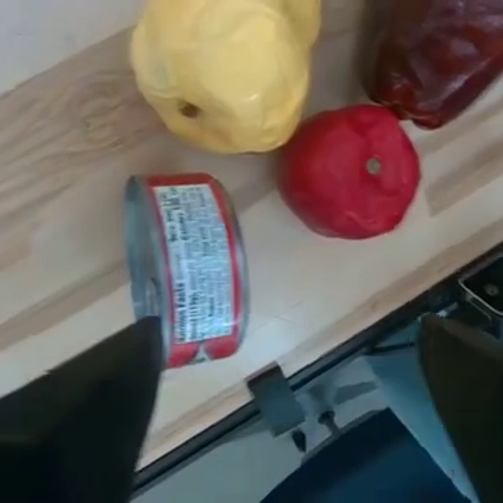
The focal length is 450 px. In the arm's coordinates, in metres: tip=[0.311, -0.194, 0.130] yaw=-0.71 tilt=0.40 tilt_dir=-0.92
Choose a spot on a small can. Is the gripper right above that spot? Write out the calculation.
Small can: at (186, 257)
Going straight down, the gripper lands at: (213, 238)
Gap right in the image ≈ -0.010 m
Gap up in the image ≈ -0.005 m
Image right, in the arm's axes = (cos(yaw), sin(yaw)) = (cos(-0.71), sin(-0.71)) = (0.758, -0.652)
Image up, in the arm's axes = (-sin(yaw), cos(yaw)) = (0.652, 0.758)
Move = gap right × image right + gap up × image up = -0.010 × (0.758, -0.652) + (-0.005) × (0.652, 0.758) = (-0.011, 0.003) m
New position = tip + move = (0.311, -0.194) + (-0.011, 0.003) = (0.300, -0.191) m
Distance to move = √((-0.011)² + 0.003²) = 0.011 m
Lined up (within 0.02 m)? 0.011 < 0.02, so yes
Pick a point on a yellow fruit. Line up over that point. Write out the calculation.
Yellow fruit: at (220, 49)
Going straight down, the gripper lands at: (213, 238)
Gap right in the image ≈ 0.007 m
Gap up in the image ≈ 0.063 m
Image right, in the arm's axes = (cos(yaw), sin(yaw)) = (cos(-0.71), sin(-0.71)) = (0.758, -0.652)
Image up, in the arm's axes = (-sin(yaw), cos(yaw)) = (0.652, 0.758)
Move = gap right × image right + gap up × image up = 0.007 × (0.758, -0.652) + 0.063 × (0.652, 0.758) = (0.046, 0.043) m
New position = tip + move = (0.311, -0.194) + (0.046, 0.043) = (0.357, -0.151) m
Distance to move = √(0.046² + 0.043²) = 0.063 m
Lined up to begin with (within 0.02 m)? 0.063 ≥ 0.02, so no
